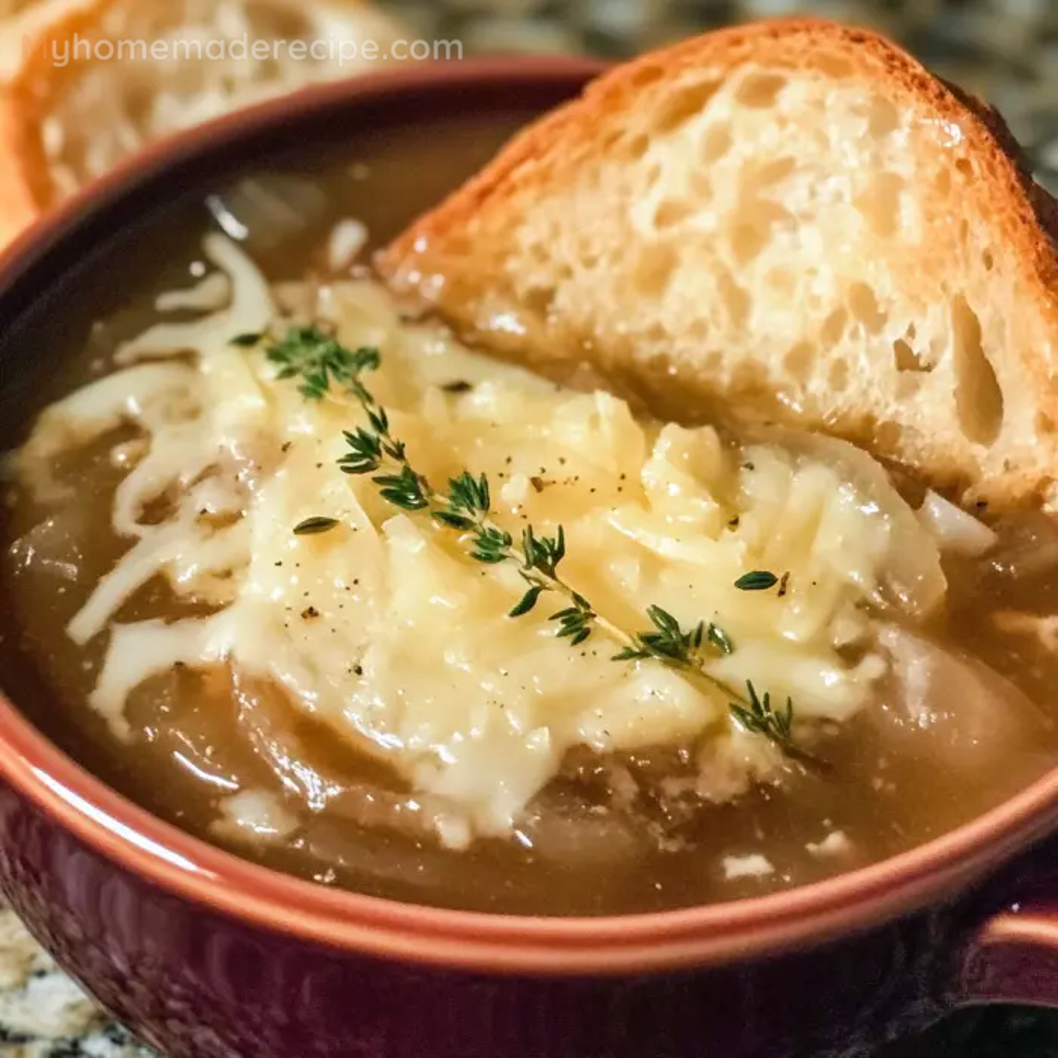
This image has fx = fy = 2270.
Operator: Tell me how far it is between the fresh thyme sprig at column 501, row 543 and the melted cheese at column 422, row 585. (Unit: centimetres) Return JSON.
Robot: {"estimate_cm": 0.9}
Operator: If I'm looking through this camera, how far away is the melted cheese at column 422, row 585 (centimetres)? Return JSON.
Robot: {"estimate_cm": 23.1}
Operator: If I'm looking through this camera, how far away is the fresh thyme sprig (centimetres)? Return JSON.
Robot: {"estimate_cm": 23.2}
Operator: Tell me the distance between the camera and the surface at column 1042, row 525. (Unit: centimetres) Return JSON.
Robot: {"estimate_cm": 25.1}
Operator: How far is the surface at column 186, row 599 from where the picture was taken (centimetres)? Return JSON.
Robot: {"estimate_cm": 24.0}
Operator: Estimate the camera's range to the surface at column 1037, row 402. (Unit: centimetres) Return JSON.
Robot: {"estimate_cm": 25.1}
Operator: In this photo, does the surface at column 287, row 272 lie less than 59 cm from the point the shot was taken from? Return JSON.
Robot: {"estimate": true}
Operator: In the actual world, the surface at column 287, row 272 is how far from the surface at column 1042, row 525 (centimetres)? Return JSON.
Robot: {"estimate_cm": 10.4}
